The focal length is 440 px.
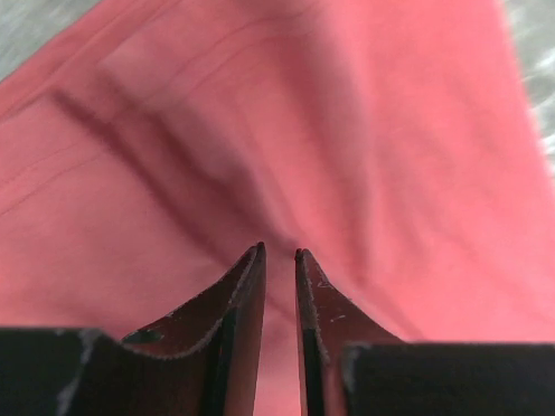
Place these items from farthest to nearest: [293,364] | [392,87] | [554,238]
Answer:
[554,238]
[293,364]
[392,87]

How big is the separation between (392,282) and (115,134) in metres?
0.137

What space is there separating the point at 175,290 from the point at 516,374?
0.142 m

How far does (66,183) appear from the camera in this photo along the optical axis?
13.2 centimetres

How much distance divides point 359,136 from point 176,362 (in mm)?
127

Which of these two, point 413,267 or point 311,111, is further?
point 413,267

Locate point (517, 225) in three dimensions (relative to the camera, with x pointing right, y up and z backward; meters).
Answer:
(0.124, -0.009, -0.219)

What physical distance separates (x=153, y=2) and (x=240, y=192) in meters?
0.064

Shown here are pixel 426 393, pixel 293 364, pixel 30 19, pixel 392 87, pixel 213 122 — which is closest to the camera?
pixel 426 393

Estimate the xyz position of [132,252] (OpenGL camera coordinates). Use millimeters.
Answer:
(-48, -15, -149)

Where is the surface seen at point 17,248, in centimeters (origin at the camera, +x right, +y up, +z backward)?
(-7.9, -1.2, -13.6)

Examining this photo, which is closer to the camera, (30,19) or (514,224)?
(30,19)

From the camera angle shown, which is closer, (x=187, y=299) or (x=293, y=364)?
(x=187, y=299)

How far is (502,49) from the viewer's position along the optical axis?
171mm

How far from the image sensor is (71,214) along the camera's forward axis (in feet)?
0.446

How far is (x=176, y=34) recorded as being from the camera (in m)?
0.127

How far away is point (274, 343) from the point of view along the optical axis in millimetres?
194

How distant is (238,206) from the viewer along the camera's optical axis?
156mm

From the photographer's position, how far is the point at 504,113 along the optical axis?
0.605 ft

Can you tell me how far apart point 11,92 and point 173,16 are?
48 millimetres

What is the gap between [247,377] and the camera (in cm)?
10.4

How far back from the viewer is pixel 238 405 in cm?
9.1
